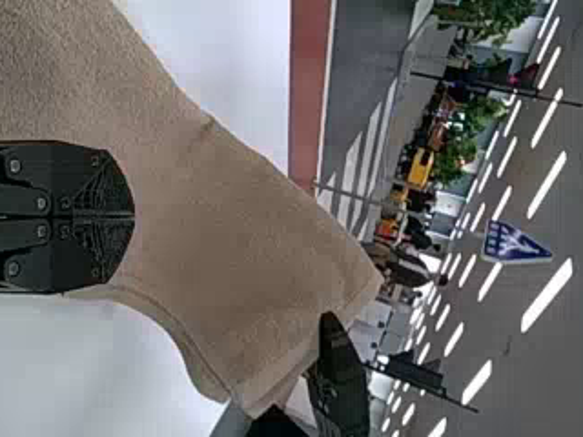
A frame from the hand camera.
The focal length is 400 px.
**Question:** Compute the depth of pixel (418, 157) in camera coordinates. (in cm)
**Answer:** 906.6 cm.

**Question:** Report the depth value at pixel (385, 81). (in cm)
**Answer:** 550.2 cm.

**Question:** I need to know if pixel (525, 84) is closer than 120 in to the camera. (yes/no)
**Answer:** No.

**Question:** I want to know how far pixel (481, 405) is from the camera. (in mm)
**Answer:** 5924 mm.

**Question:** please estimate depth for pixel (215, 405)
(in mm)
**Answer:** 679 mm.

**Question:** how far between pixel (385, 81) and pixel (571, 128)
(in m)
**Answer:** 3.145 m.

